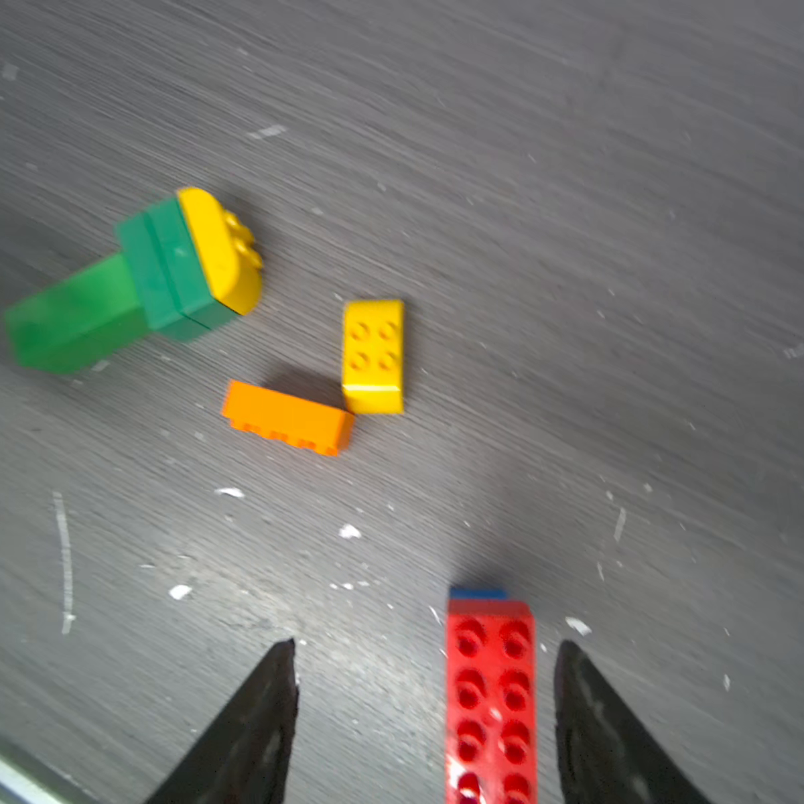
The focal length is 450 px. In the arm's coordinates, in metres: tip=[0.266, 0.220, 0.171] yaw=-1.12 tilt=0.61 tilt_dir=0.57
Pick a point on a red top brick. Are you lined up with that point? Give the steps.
Red top brick: pixel (490, 695)
Going straight down, the gripper lands at: (459, 545)
Error right in the image ≈ 0.013 m
Error up in the image ≈ -0.037 m
Image right, in the arm's axes = (cos(yaw), sin(yaw)) = (cos(-1.12), sin(-1.12)) = (0.436, -0.900)
Image up, in the arm's axes = (-sin(yaw), cos(yaw)) = (0.900, 0.436)
Move = error right · image right + error up · image up = 0.013 · (0.436, -0.900) + (-0.037) · (0.900, 0.436) = (-0.028, -0.028) m
Goal = tip + move = (0.266, 0.220) + (-0.028, -0.028) = (0.238, 0.192) m
Distance to move = √((-0.028)² + (-0.028)²) = 0.040 m
Lined up (within 0.02 m)? 0.040 ≥ 0.02, so no
